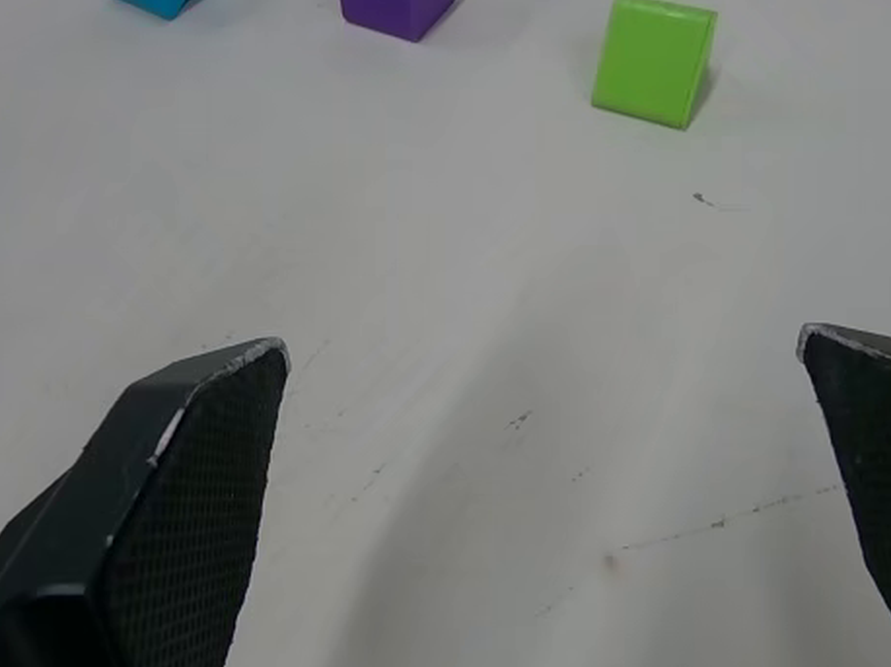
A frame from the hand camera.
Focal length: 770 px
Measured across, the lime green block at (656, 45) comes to 1.1 inches.
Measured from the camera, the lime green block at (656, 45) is 8.1 inches away.
